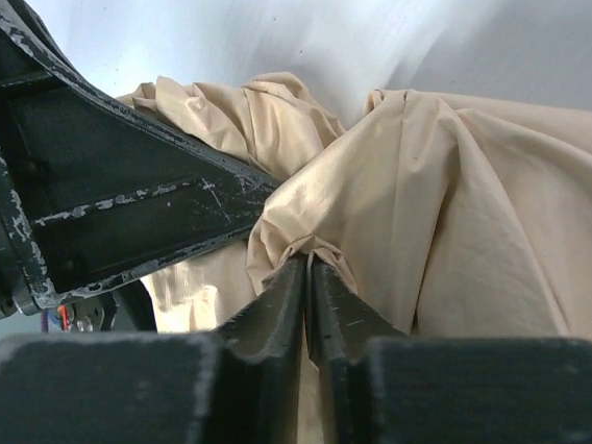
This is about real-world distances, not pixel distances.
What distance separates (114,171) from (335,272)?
7.5 centimetres

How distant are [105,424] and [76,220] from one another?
107mm

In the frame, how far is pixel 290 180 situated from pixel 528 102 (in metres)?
0.077

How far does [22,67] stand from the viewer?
0.116 m

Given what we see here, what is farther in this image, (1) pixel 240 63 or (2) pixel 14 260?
(1) pixel 240 63

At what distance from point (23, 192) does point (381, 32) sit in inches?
5.11

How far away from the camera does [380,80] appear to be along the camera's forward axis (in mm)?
152

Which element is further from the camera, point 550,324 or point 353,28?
point 353,28

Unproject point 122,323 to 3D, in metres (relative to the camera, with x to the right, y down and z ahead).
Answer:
(-0.135, 0.079, 0.320)

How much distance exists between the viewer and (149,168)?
0.131m

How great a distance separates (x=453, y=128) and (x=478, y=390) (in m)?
0.101

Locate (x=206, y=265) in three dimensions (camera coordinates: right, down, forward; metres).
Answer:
(-0.030, 0.015, 0.140)

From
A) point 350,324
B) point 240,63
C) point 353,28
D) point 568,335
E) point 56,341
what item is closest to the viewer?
point 56,341

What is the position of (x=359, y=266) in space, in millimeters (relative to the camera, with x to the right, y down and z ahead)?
(21, 14, 132)

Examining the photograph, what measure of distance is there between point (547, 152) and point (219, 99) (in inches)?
4.25

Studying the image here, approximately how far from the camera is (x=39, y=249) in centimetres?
11.5

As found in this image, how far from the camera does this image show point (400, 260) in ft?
0.414

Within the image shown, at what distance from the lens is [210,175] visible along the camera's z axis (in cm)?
13.8

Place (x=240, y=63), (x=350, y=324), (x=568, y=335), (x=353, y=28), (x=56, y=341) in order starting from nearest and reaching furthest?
(x=56, y=341)
(x=350, y=324)
(x=568, y=335)
(x=353, y=28)
(x=240, y=63)

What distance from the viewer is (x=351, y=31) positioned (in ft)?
0.518

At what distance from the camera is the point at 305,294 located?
11.8 centimetres

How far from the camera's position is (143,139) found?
0.424 ft

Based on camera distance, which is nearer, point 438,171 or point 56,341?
point 56,341
